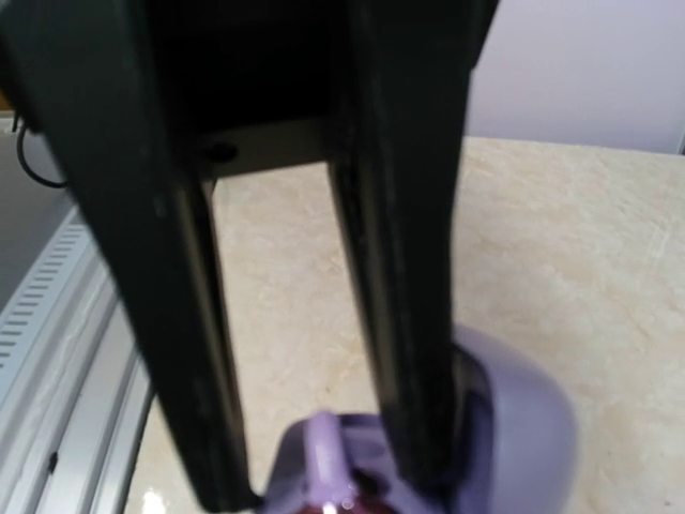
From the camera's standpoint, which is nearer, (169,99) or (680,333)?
(169,99)

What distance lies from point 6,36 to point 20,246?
17.51 inches

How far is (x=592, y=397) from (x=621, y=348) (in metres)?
0.066

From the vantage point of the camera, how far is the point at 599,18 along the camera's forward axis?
698 millimetres

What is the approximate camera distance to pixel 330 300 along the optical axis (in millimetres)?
410

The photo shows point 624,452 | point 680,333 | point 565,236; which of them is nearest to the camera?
point 624,452

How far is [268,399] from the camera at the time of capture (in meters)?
0.325

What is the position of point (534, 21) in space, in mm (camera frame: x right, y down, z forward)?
(274, -326, 699)

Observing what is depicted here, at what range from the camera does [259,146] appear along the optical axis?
0.119 meters

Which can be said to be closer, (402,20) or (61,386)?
(402,20)

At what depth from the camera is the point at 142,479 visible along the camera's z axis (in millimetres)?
270

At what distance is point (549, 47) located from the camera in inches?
28.32

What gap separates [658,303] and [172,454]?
402 millimetres

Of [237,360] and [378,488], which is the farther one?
[237,360]

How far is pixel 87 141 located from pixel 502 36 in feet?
2.466

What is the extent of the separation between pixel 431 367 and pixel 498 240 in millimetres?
454

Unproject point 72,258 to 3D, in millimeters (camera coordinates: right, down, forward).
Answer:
(-222, 1, 430)

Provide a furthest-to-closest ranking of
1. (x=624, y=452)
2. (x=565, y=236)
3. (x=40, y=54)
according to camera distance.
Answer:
(x=565, y=236)
(x=624, y=452)
(x=40, y=54)

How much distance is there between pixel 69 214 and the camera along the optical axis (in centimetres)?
49.0

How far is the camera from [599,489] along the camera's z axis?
0.910 ft

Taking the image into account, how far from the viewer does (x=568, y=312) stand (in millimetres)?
415

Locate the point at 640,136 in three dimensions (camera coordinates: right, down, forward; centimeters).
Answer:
(48.8, -19.4, 80.0)

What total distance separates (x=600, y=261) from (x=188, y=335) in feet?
1.610
